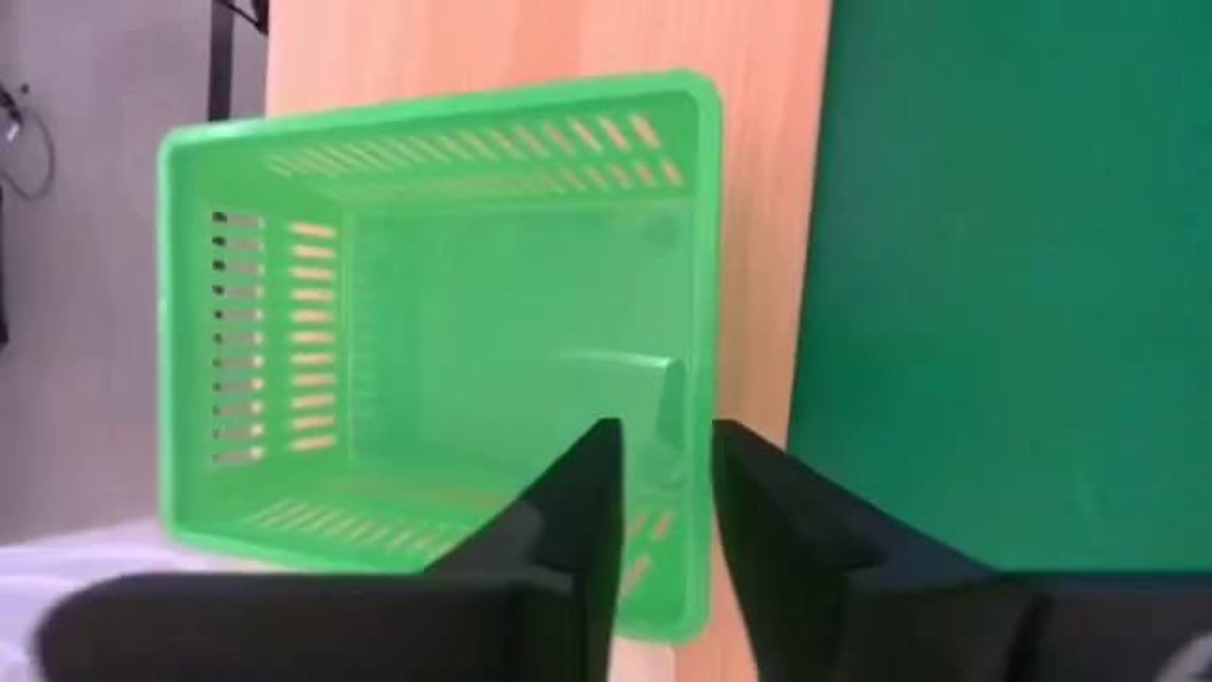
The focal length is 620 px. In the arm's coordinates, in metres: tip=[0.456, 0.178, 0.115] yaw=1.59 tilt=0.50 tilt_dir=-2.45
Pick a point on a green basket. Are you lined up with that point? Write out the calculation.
Green basket: at (440, 252)
Going straight down, the gripper lands at: (746, 411)
Gap right in the image ≈ -0.085 m
Gap up in the image ≈ 0.052 m
Image right, in the arm's axes = (cos(yaw), sin(yaw)) = (cos(1.59), sin(1.59)) = (-0.019, 1.000)
Image up, in the arm's axes = (-sin(yaw), cos(yaw)) = (-1.000, -0.019)
Move = gap right × image right + gap up × image up = -0.085 × (-0.019, 1.000) + 0.052 × (-1.000, -0.019) = (-0.050, -0.086) m
Goal = tip + move = (0.456, 0.178) + (-0.050, -0.086) = (0.406, 0.092) m
Distance to move = √((-0.050)² + (-0.086)²) = 0.099 m
Lined up (within 0.02 m)? 0.099 ≥ 0.02, so no
